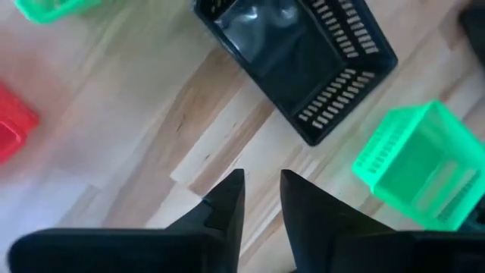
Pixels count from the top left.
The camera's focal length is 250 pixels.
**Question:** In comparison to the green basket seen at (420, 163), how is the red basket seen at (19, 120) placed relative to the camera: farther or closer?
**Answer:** closer

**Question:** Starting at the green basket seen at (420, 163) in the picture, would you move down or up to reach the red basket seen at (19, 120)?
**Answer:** up

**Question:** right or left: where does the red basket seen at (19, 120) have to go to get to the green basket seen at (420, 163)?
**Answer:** right

